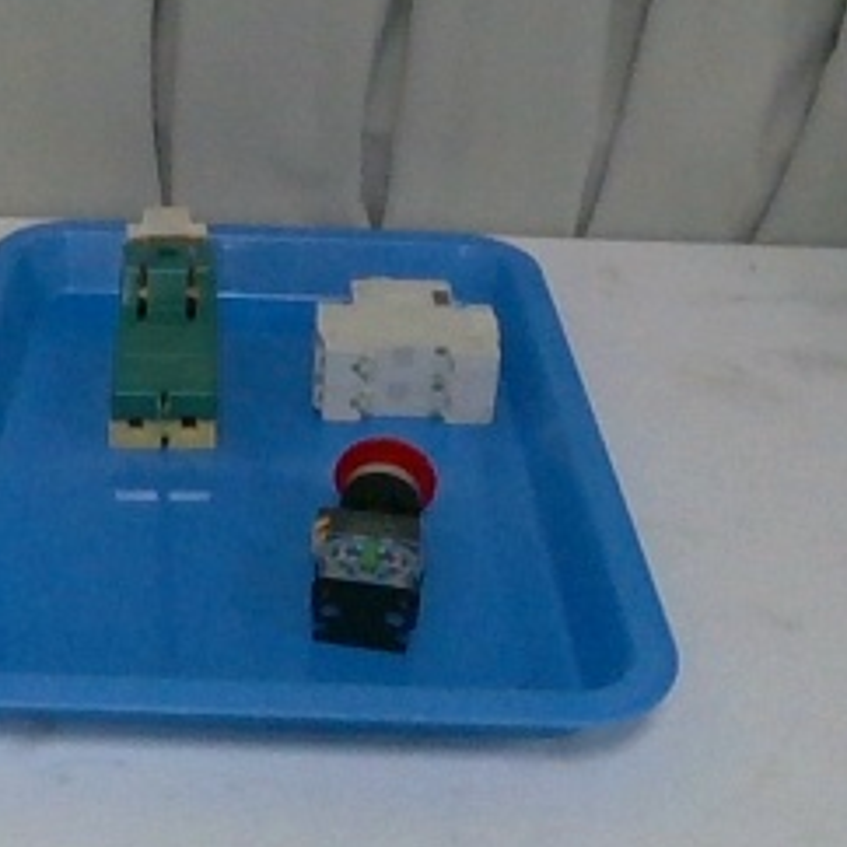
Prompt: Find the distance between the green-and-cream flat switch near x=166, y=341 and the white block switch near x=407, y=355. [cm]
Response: I get 10 cm.

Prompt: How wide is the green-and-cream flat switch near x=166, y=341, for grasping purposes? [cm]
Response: Maybe 4 cm.

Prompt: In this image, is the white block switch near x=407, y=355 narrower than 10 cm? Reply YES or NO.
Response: YES.

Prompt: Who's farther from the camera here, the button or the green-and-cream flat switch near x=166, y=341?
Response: It's the green-and-cream flat switch.

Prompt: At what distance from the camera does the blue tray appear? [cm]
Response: Somewhere near 50 cm.

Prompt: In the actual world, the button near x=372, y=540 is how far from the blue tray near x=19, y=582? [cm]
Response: Straight line: 13 cm.

